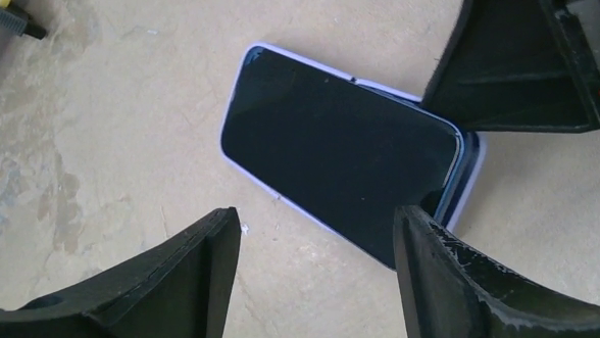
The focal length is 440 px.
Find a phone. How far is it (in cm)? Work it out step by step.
Position in the image: (333, 139)
Endpoints: (306, 214), (381, 85)
Size in pixels = sqrt((381 - 306)^2 + (214 - 85)^2) = 149 px
Real size: about 7.6 cm
Depth = focal length * real size / size in pixels = 440 * 7.6 / 149 = 22.4 cm
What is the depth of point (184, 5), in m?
0.295
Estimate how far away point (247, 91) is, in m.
0.251
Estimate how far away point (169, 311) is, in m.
0.088
